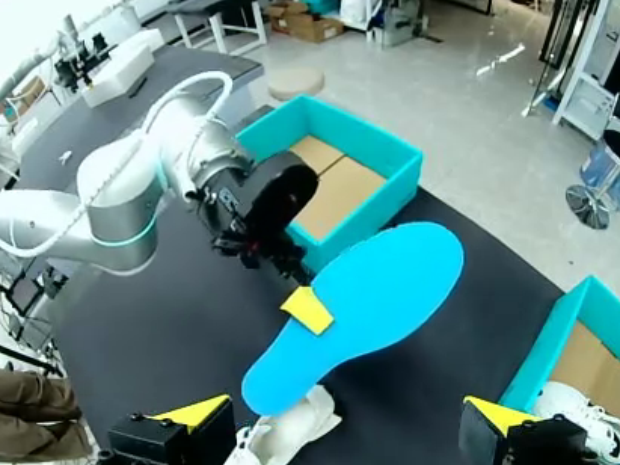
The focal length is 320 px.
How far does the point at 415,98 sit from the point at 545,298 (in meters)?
2.093

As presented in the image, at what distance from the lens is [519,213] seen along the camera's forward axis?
155.6cm

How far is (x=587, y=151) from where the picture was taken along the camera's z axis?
1785 millimetres

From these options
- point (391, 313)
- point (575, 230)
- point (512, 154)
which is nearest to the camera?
point (391, 313)

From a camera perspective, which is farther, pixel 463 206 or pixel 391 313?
pixel 463 206

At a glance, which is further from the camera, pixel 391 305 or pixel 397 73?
pixel 397 73

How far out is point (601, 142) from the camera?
4.607ft

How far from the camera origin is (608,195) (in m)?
1.458

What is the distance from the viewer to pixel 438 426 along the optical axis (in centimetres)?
44.0

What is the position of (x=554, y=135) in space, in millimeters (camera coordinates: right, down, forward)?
(1881, -887, 1902)

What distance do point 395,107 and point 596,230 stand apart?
5.404 feet

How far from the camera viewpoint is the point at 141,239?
355mm

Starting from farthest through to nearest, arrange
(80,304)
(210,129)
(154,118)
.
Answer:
(80,304), (154,118), (210,129)

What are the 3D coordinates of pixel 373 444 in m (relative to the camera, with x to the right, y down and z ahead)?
(0.101, 0.358, 0.443)

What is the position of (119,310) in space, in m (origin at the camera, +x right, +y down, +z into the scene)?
(-0.481, 0.169, 0.674)

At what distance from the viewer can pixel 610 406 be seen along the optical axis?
14.12 inches

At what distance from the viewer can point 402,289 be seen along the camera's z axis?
23.8cm

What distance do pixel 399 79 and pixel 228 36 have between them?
247.3cm

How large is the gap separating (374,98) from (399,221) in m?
1.905

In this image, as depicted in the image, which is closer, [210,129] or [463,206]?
[210,129]

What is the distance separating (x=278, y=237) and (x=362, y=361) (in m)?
0.339

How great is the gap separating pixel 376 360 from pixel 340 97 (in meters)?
2.221

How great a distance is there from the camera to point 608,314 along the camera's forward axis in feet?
1.306
